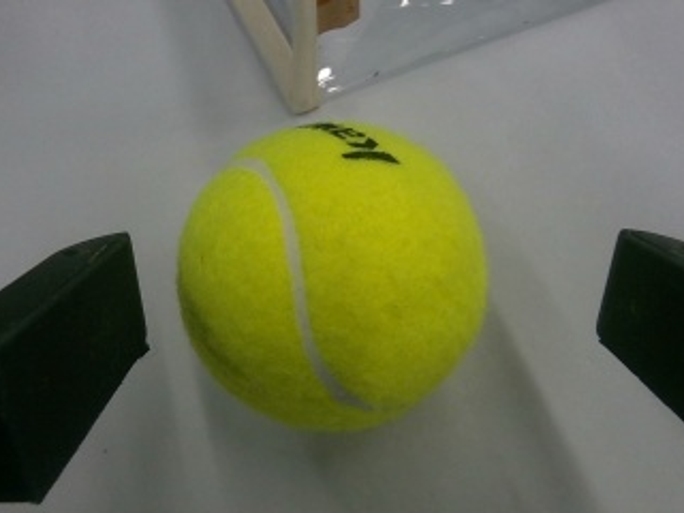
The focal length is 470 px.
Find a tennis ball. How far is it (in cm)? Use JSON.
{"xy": [334, 274], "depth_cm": 7.5}
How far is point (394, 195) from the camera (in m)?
0.079
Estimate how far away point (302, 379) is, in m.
0.080
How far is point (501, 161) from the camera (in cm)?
15.5
